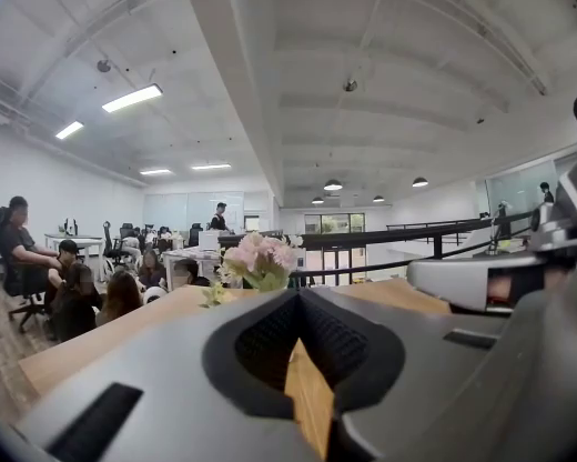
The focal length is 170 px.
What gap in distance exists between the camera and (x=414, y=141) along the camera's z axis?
155.61 inches

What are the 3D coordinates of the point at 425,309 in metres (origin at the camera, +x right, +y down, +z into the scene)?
(0.492, 0.300, 0.493)

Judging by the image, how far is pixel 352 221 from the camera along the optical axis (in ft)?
19.918

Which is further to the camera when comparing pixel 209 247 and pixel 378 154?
pixel 378 154

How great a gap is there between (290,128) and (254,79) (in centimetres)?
290.6

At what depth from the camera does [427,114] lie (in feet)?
9.163

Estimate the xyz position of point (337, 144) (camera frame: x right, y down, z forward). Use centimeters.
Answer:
(148.8, -253.2, 445.4)

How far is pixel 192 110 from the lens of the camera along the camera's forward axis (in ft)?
9.345

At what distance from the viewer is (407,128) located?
3404mm

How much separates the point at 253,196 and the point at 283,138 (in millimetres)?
2170

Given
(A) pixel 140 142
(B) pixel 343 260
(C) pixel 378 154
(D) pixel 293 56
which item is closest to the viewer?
(D) pixel 293 56

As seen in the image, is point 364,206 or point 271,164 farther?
point 364,206

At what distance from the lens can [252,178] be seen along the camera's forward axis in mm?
5417

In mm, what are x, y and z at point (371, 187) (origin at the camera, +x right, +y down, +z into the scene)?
(3257, -1661, 6023)

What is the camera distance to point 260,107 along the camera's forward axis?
144.9cm

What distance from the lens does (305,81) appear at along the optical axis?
7.545 ft

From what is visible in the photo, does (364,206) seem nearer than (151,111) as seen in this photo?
No

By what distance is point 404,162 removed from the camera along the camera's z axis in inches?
206.68

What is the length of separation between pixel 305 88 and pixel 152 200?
614.0 cm

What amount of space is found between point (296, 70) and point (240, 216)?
4304mm

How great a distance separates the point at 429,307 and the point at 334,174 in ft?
20.274

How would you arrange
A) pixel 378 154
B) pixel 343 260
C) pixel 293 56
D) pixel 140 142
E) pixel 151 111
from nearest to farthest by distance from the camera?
pixel 293 56
pixel 151 111
pixel 140 142
pixel 378 154
pixel 343 260

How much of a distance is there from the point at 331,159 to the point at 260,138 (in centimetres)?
413.6
